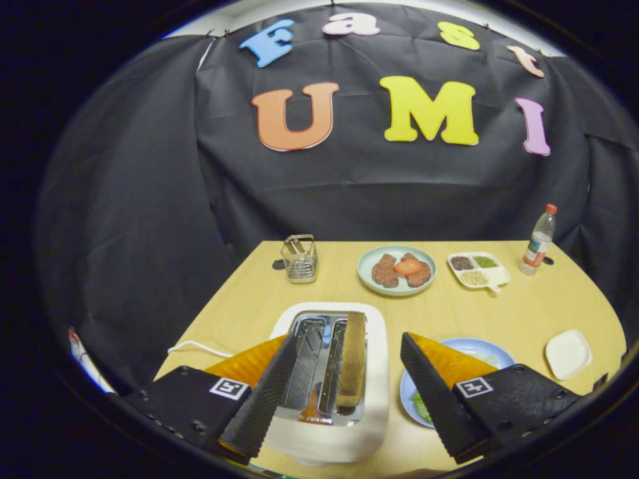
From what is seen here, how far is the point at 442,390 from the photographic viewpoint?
58mm

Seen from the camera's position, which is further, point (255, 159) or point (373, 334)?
point (255, 159)

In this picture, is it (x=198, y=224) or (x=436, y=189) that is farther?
(x=198, y=224)

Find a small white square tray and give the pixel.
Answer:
[567, 354]

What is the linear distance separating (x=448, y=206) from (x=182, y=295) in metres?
1.095

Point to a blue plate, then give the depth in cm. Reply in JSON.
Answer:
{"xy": [475, 346], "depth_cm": 24.6}

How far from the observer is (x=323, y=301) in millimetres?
466

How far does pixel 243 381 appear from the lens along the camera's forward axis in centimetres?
7.7

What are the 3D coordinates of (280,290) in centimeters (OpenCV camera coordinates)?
(-10.1, 14.4, 51.9)

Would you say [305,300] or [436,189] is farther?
[436,189]

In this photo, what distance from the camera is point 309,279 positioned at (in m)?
0.530

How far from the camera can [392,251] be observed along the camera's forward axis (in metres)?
0.590

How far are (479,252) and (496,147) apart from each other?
49.2cm

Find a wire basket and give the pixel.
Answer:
(300, 258)

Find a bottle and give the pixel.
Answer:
(538, 239)

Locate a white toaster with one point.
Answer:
(369,426)

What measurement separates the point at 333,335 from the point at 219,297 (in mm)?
421

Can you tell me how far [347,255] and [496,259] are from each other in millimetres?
460

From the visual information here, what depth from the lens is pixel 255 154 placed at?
28.38 inches

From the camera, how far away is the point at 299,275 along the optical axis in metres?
0.529

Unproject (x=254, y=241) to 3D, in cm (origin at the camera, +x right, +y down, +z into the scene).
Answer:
(-28.2, 1.0, 89.9)

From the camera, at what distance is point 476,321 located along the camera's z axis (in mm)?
319
